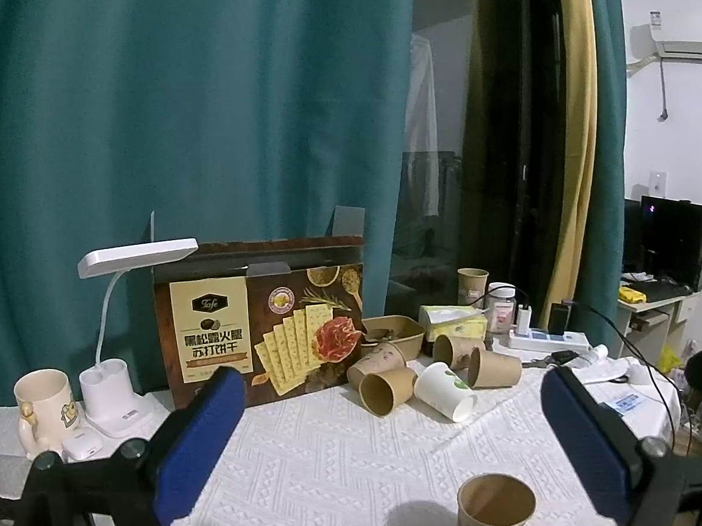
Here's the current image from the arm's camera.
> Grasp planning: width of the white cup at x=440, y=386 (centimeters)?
5.9
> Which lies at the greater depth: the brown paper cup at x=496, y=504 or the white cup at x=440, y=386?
white cup
